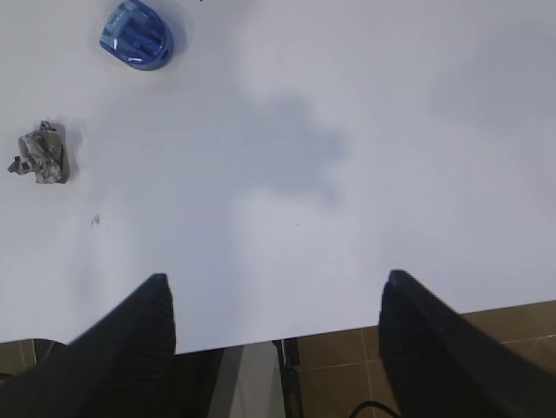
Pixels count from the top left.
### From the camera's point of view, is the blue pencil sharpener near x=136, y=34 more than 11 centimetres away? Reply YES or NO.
YES

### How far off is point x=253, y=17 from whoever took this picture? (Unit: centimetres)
27 centimetres

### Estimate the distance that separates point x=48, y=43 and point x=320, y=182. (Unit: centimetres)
20 centimetres

